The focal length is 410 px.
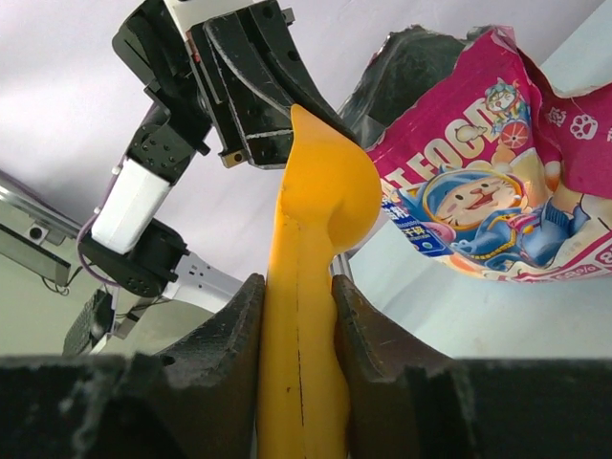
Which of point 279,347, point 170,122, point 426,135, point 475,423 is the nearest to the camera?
point 475,423

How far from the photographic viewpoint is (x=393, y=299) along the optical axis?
71.7cm

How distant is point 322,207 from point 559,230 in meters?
0.30

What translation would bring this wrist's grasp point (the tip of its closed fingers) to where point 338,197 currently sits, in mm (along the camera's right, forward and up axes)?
(15, 18, 31)

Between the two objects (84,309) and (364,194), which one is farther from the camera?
(84,309)

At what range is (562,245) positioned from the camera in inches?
14.61

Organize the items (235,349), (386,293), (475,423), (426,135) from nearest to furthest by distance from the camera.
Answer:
(475,423)
(235,349)
(426,135)
(386,293)

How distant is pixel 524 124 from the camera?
1.042 feet

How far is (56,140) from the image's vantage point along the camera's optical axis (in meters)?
0.81

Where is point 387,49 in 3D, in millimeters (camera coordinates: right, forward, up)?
(77, 390, 171)

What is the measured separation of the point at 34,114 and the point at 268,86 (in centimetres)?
74.1

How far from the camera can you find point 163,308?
97.8cm

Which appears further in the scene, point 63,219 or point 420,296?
point 63,219

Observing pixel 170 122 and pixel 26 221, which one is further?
pixel 26 221

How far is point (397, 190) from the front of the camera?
0.37 metres

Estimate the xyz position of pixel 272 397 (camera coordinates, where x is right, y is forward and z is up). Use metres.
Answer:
(-0.008, 0.093, -0.038)

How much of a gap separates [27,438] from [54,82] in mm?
899

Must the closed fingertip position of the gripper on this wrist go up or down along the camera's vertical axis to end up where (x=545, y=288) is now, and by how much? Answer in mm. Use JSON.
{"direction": "down", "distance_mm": 52}

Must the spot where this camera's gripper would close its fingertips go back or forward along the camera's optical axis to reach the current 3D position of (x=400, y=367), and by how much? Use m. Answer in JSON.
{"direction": "back", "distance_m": 0.082}

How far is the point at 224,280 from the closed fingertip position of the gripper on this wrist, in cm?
48.9

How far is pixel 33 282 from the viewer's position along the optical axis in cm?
104.1

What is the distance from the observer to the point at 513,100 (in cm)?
31.4

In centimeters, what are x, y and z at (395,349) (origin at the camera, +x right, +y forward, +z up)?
(1.7, 7.8, -2.3)

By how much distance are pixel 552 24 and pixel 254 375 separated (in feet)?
2.94

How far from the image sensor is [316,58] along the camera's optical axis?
75.8 centimetres

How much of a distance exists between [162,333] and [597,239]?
3.019 feet

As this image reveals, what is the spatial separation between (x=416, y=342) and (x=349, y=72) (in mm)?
761
